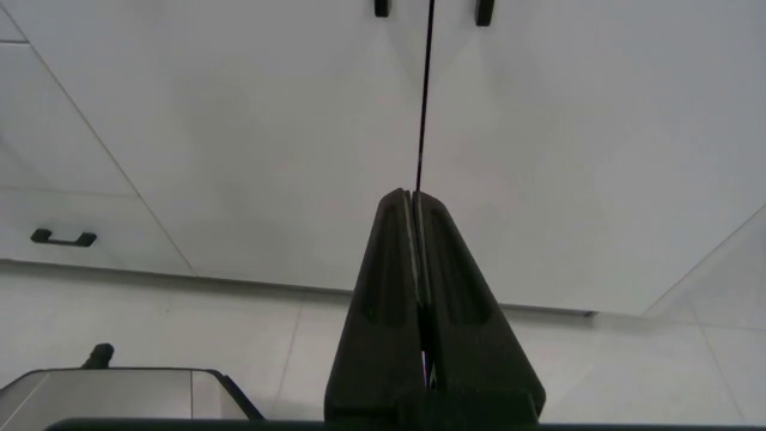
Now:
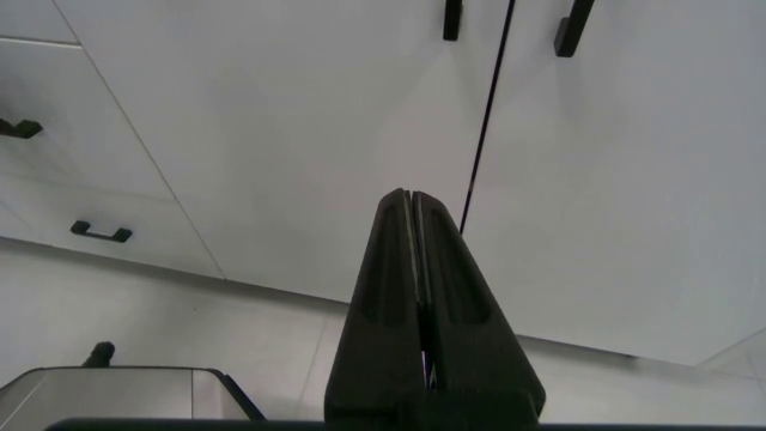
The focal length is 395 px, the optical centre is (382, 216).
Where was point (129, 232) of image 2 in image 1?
[94, 236]
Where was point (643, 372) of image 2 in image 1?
[599, 329]
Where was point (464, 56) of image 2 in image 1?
[397, 33]
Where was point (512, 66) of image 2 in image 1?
[442, 40]
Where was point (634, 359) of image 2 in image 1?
[592, 316]
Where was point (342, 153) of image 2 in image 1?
[297, 136]
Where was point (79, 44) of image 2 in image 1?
[27, 42]
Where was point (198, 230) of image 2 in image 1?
[163, 227]
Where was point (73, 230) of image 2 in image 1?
[33, 238]
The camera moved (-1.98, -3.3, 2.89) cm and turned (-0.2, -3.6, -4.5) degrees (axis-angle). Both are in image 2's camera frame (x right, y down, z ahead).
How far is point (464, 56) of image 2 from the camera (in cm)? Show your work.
Match in image 1: (397, 33)
Lens distortion: small
Without the rotation = (397, 33) rotated by (0.2, 3.6, 4.5) degrees = (436, 33)
Disparity in x = 436 - 464 = -28 px
Pixels from centre = 436 - 382 = 54 px
Depth = (focal length × move right - pixels from centre × move ahead) / disparity = (395 × (-1.98) - 54 × 2.89) / (-28) = (-782.1 - 156.06) / (-28) = -938.16 / (-28) = 33.5 cm
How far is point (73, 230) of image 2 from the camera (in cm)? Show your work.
Match in image 1: (33, 238)
Lens distortion: small
Without the rotation = (33, 238) rotated by (0.2, 3.6, 4.5) degrees = (74, 210)
Disparity in y = 210 - 230 = -20 px
Pixels from centre = 210 - 216 = -6 px
Depth = (focal length × move down - pixels from centre × move ahead) / disparity = (395 × (-3.3) - (-6) × 2.89) / (-20) = (-1303.5 - (-17.34)) / (-20) = -1286.16 / (-20) = 64.3 cm
